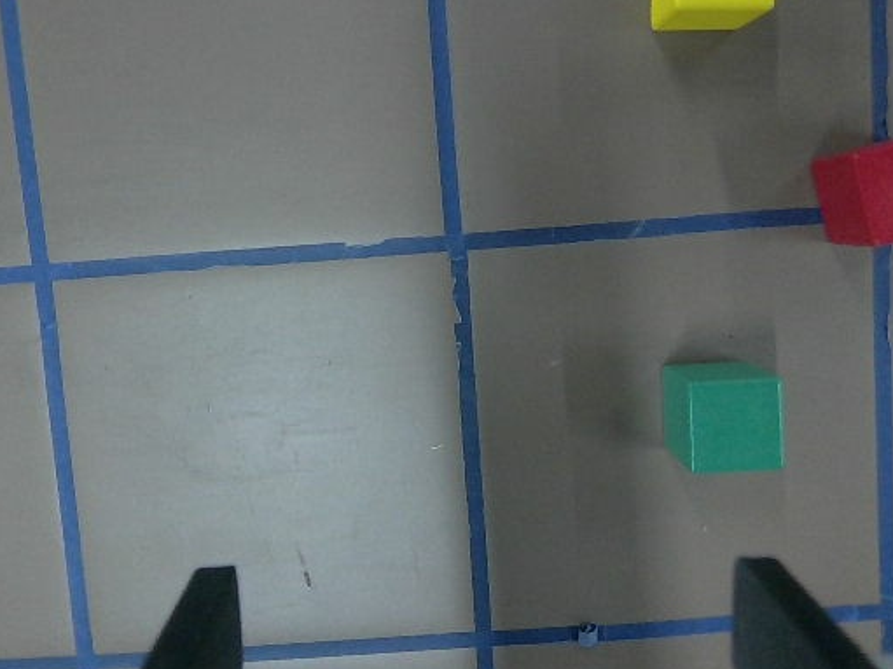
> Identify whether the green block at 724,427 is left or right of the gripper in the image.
right
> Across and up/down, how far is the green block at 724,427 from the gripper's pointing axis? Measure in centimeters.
right 14.5, down 4.3
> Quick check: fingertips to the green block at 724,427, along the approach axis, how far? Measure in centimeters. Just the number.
25.8
